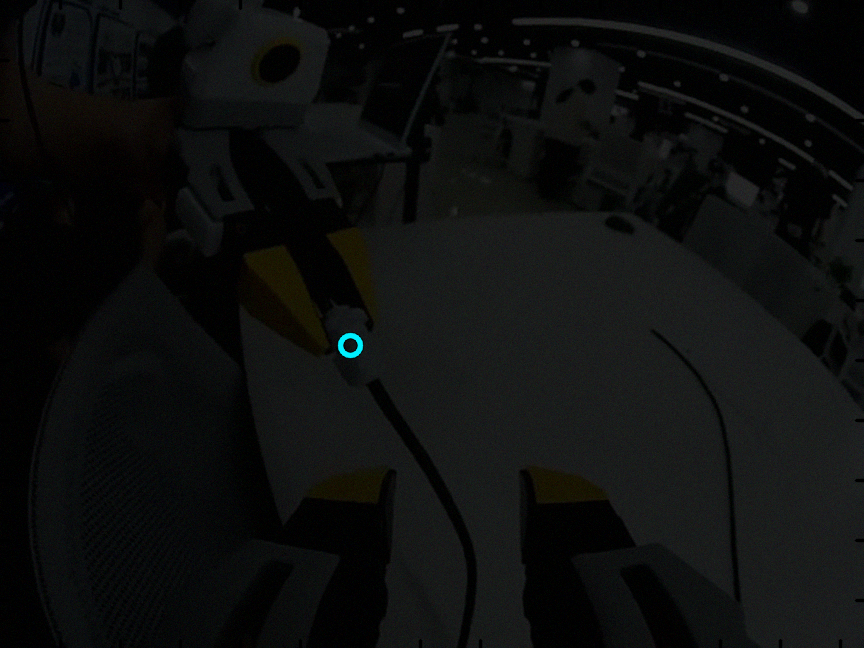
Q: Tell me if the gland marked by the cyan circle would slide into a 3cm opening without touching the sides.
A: Yes
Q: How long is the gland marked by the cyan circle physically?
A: Around 3.2cm, longest side.
